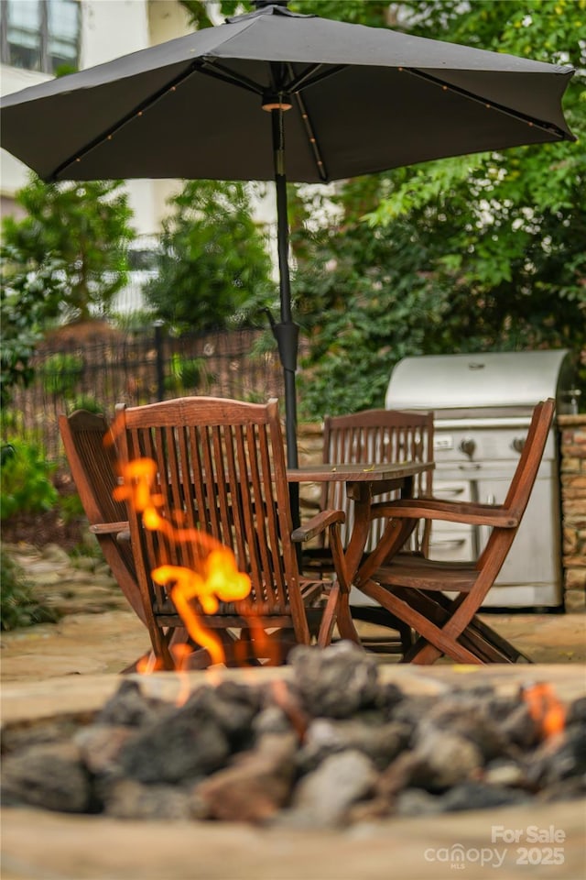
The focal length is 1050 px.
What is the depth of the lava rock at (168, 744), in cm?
134.1
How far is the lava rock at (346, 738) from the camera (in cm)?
136.1
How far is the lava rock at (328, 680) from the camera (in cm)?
149.0
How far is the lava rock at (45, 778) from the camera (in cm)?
133.1
